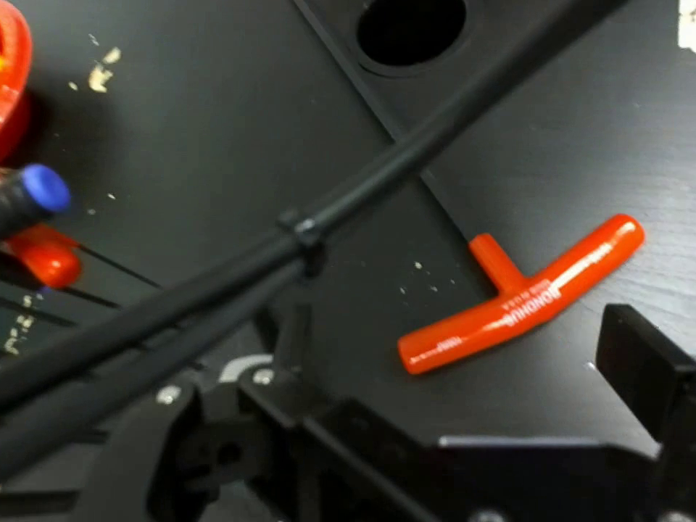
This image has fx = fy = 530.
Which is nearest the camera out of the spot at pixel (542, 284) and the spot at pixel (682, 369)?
spot at pixel (682, 369)
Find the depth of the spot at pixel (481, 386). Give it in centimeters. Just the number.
25.8
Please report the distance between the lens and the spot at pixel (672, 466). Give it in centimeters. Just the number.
8.0
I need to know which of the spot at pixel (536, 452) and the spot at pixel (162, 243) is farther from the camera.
spot at pixel (162, 243)
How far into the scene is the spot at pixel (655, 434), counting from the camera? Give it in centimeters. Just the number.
13.0
